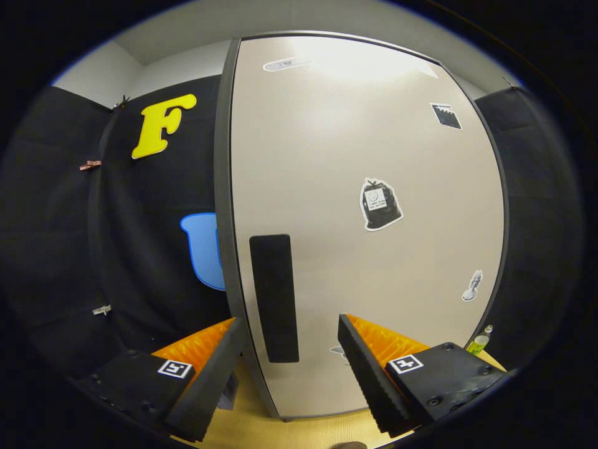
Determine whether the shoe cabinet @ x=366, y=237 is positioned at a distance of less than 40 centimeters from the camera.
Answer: Yes.
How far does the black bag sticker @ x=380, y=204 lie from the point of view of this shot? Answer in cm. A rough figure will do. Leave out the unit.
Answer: 19
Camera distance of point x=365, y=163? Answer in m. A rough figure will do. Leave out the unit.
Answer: 0.18
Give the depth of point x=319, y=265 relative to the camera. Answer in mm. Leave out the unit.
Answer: 185
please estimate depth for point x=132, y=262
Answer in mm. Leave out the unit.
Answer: 591
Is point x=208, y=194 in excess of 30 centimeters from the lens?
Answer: Yes.
